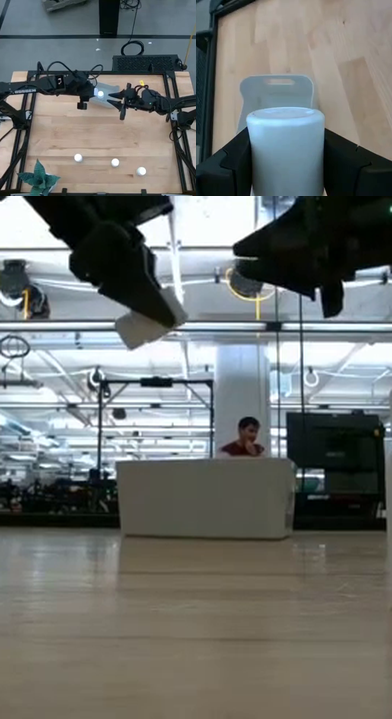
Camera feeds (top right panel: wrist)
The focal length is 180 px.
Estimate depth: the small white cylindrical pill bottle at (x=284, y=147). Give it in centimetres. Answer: 7.4 centimetres
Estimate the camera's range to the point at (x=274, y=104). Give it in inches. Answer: 14.4 inches
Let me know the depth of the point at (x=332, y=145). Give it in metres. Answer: 0.080 metres
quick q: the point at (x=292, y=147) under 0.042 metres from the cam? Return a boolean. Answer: False
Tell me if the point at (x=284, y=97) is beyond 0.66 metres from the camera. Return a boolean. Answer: False
